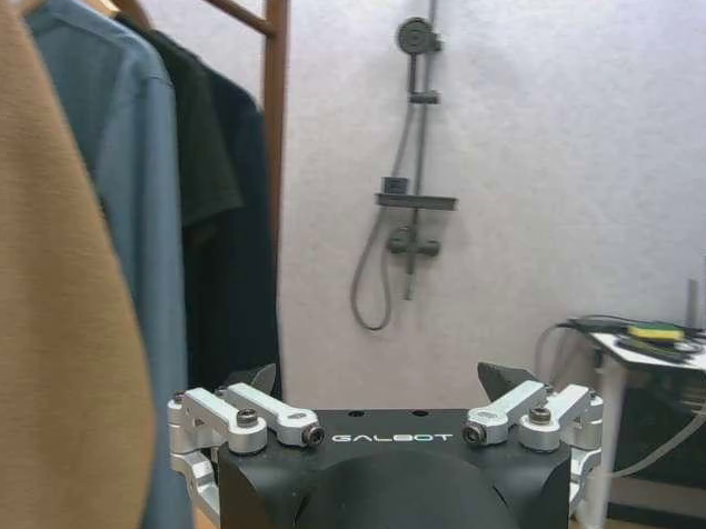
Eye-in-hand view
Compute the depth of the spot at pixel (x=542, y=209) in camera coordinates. 1.56 meters.
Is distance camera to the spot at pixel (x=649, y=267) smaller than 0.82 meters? No.
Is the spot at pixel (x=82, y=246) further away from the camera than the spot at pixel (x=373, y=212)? No.
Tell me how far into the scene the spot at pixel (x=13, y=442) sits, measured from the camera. 0.31 meters.
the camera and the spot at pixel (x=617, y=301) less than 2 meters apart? Yes.
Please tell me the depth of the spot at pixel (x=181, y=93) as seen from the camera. 0.49 meters.
